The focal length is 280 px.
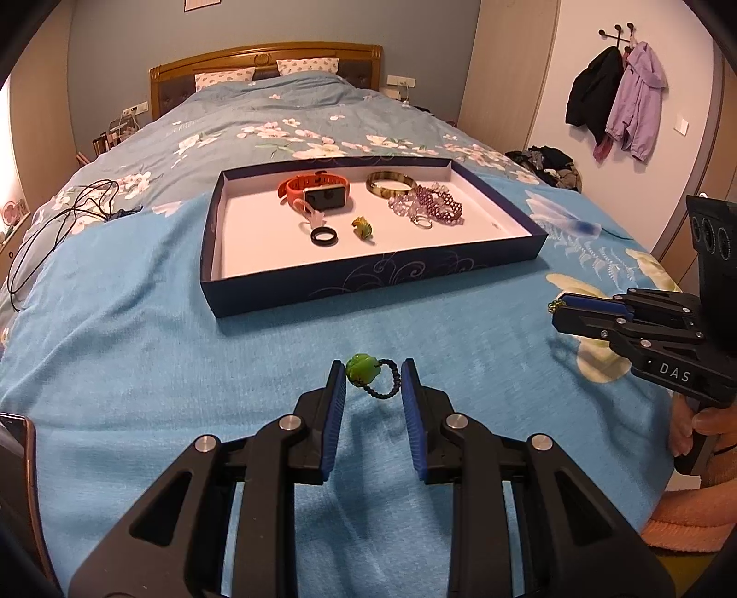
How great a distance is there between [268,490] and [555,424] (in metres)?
0.168

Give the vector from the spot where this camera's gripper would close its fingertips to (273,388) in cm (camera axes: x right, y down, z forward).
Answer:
(-5.2, 1.4, 1.0)

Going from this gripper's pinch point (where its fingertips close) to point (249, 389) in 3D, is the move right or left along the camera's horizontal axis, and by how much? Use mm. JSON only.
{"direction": "left", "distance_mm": 66}

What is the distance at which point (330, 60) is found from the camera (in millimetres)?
1476

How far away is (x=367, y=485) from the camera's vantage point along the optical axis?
0.111 meters

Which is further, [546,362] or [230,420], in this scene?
[546,362]

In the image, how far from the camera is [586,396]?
151mm

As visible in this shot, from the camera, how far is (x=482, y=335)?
183 mm

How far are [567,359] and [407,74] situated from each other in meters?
2.545

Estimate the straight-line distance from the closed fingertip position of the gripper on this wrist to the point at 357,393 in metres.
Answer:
0.024

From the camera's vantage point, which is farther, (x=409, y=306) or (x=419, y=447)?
(x=409, y=306)

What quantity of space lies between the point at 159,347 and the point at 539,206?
0.477 meters

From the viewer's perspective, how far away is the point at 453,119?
2.270 meters

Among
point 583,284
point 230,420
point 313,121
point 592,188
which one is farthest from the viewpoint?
point 592,188

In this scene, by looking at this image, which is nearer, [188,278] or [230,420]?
[230,420]

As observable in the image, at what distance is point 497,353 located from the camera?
0.569ft

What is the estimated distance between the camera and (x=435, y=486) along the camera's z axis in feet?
0.368

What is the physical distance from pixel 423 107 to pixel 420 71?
364mm

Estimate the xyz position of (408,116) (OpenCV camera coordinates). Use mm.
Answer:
(171, -832, 1111)

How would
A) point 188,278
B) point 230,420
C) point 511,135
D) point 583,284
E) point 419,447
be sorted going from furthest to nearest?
point 511,135, point 583,284, point 188,278, point 230,420, point 419,447

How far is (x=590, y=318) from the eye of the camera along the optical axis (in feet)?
0.462

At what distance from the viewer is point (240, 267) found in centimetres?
20.1

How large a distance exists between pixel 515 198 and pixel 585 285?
182 mm

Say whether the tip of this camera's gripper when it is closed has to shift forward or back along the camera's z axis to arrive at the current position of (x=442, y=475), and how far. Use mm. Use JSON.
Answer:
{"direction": "back", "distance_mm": 69}

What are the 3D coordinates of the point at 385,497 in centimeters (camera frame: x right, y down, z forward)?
(0.6, 9.3, 10.7)

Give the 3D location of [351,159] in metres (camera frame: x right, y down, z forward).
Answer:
(-0.024, -0.163, 0.308)

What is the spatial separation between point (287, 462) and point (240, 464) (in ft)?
0.048
